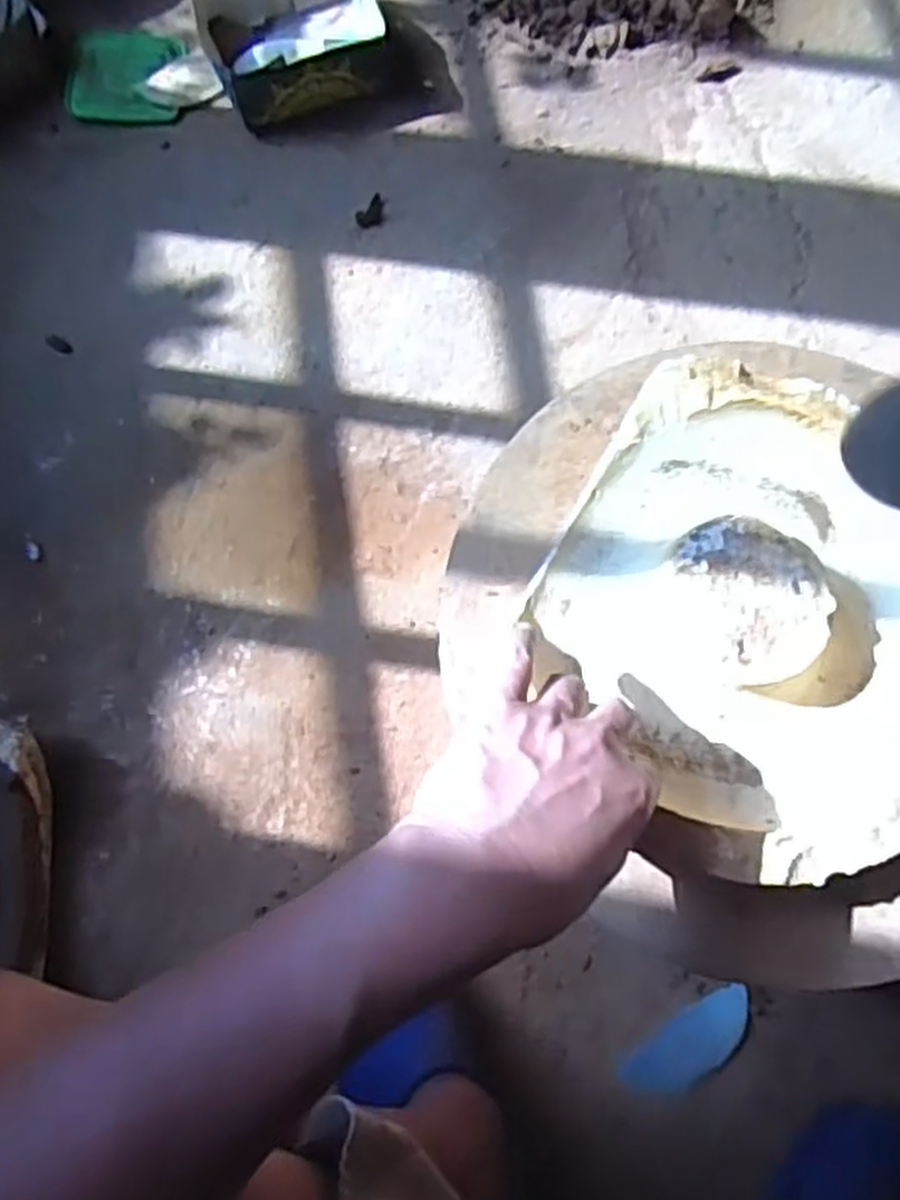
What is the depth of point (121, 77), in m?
1.01
